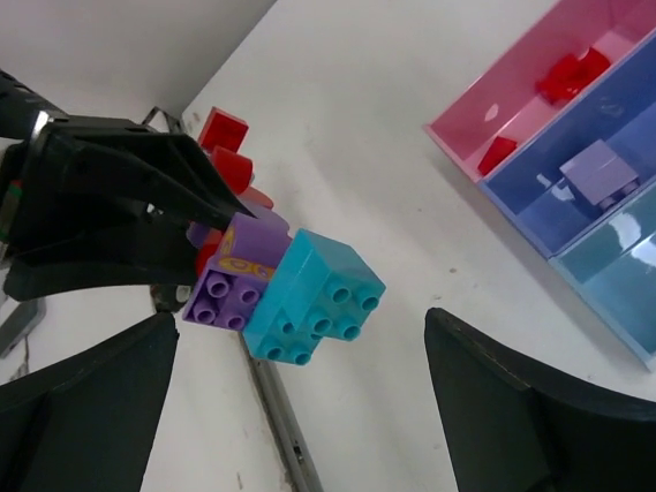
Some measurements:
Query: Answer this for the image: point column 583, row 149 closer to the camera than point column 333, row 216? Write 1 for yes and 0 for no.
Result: 1
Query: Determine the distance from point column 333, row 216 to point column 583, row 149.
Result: Approx. 0.240 metres
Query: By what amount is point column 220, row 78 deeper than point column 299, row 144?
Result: Approx. 0.162 metres
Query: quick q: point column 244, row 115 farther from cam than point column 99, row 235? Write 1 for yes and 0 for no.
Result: 1
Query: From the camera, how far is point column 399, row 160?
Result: Approx. 0.464 metres
